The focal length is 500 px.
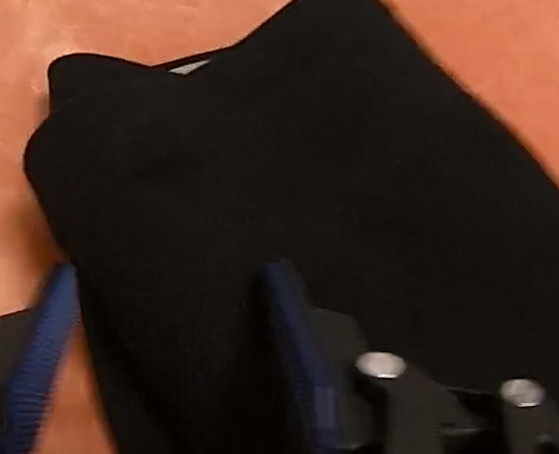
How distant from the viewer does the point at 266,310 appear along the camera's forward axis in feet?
0.40

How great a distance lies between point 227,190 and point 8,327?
2.95 inches

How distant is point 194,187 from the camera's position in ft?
0.45

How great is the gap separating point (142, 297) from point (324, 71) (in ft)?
0.33

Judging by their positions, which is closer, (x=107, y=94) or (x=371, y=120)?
(x=107, y=94)

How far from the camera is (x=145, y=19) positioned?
0.658 feet

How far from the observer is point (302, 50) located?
0.565ft

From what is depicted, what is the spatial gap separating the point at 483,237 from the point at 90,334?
12.3cm

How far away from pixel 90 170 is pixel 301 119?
7.1 cm

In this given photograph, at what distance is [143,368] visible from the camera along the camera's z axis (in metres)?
0.12

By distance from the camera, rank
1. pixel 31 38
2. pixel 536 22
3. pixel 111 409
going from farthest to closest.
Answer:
pixel 536 22
pixel 31 38
pixel 111 409

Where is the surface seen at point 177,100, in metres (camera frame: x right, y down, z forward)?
(-0.032, -0.039, 0.149)

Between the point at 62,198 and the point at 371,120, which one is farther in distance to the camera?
the point at 371,120

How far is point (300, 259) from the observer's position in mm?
142

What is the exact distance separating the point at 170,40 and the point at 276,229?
0.358ft

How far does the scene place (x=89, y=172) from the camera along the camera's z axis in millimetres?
129

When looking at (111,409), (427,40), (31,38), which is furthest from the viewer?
(427,40)

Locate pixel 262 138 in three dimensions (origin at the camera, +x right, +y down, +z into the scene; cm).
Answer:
(-0.5, -2.8, 15.5)

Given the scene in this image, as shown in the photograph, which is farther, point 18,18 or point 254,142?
point 18,18

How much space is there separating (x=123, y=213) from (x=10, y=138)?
6.8 cm

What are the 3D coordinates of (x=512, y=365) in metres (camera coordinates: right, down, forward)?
(0.073, 0.044, 0.136)

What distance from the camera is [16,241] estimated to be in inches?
5.62

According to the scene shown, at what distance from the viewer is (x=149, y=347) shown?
120mm
